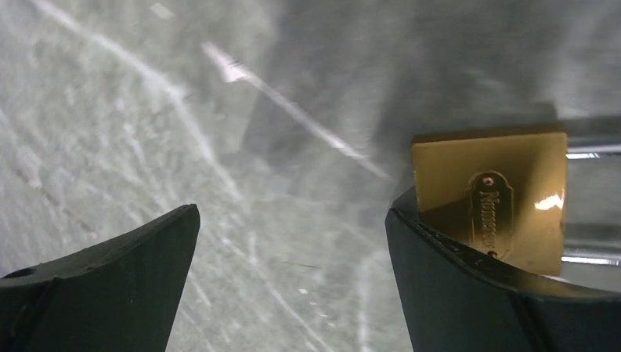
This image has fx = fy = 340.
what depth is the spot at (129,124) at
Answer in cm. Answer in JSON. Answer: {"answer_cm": 19.6}
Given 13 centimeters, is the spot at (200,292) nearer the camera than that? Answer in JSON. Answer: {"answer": false}
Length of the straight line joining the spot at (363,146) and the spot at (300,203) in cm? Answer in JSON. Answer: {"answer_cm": 4.9}
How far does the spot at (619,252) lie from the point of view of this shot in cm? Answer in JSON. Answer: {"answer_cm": 12.1}
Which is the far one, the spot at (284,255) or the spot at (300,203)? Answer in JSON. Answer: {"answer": "spot at (284,255)"}
